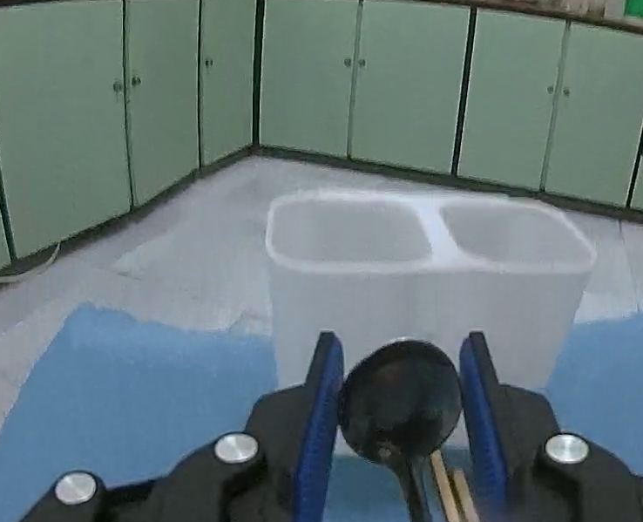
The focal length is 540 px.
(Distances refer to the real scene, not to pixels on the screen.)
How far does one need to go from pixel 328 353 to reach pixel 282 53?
2311 millimetres

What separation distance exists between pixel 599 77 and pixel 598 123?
7.00 inches

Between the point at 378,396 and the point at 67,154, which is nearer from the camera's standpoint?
the point at 378,396

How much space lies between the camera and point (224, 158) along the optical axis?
2.259 meters

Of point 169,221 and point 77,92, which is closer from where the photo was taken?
point 77,92

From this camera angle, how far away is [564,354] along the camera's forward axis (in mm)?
354

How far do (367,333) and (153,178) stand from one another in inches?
68.42

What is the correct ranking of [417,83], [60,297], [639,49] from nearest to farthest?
[60,297], [639,49], [417,83]

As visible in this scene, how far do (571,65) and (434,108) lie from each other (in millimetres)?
578

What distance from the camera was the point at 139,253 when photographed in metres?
1.560

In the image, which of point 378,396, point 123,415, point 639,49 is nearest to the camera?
point 378,396

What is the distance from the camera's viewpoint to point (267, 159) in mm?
2443

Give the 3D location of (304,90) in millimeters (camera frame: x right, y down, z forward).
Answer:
(-86, -743, 2268)

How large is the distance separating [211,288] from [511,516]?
1.368 metres

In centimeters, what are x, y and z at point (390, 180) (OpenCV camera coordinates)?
(28.9, -33.7, 222.3)

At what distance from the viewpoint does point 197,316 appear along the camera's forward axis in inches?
50.19

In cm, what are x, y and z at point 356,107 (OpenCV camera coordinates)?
(14.1, -64.7, 219.9)

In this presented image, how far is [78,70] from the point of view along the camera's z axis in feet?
4.479

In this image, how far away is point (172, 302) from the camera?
1.331m

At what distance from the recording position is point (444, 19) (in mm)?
1884

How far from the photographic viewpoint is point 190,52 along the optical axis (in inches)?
72.19

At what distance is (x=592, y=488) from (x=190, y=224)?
1.767 meters
